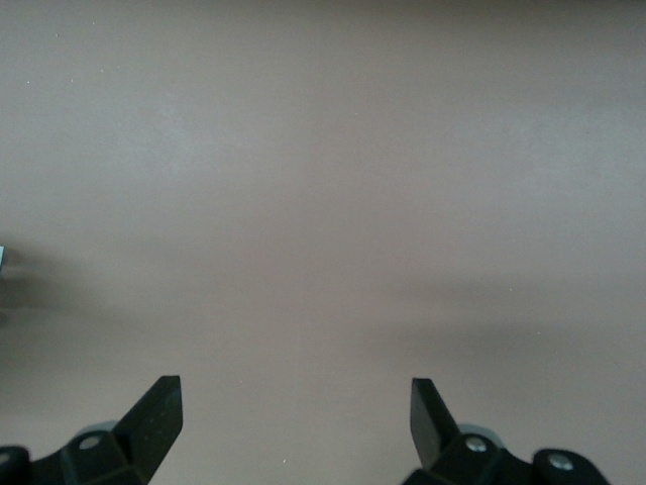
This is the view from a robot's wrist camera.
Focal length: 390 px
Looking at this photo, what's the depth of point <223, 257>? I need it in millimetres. around 554 mm
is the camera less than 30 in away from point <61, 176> yes
